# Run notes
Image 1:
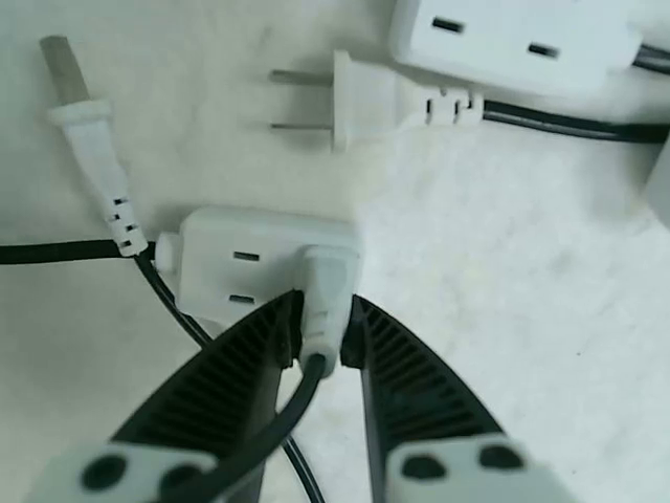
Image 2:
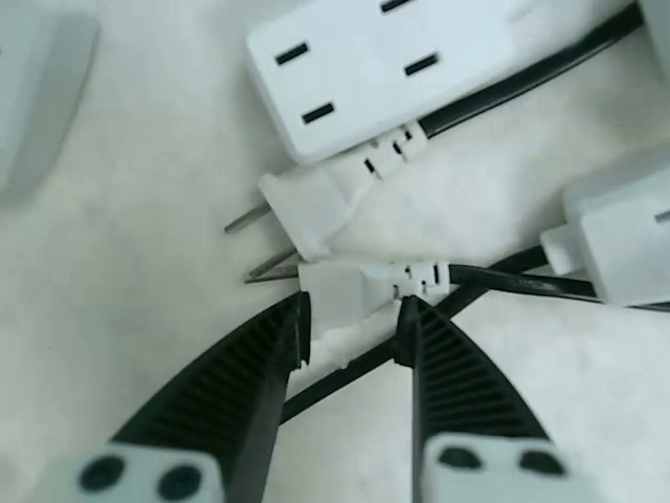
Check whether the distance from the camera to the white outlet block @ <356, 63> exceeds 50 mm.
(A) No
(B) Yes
(B)
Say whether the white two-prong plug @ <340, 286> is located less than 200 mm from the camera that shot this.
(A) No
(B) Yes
(B)
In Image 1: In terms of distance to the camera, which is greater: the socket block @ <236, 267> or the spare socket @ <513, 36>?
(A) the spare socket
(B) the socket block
(B)
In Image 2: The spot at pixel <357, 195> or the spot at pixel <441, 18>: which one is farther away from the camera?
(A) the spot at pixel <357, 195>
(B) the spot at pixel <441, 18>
(A)
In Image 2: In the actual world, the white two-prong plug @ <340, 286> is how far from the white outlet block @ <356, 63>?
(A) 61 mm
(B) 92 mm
(A)
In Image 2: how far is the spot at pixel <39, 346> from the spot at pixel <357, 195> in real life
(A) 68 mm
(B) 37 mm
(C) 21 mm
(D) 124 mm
(D)
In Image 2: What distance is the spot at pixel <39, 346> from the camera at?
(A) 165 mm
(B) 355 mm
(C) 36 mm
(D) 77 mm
(A)
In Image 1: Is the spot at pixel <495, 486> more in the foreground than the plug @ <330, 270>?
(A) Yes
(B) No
(A)
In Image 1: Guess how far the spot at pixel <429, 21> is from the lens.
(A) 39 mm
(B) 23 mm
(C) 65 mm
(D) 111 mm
(D)
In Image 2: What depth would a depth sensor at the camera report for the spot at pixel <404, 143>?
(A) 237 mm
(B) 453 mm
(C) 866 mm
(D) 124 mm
(D)
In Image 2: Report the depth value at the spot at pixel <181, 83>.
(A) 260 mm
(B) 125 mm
(B)
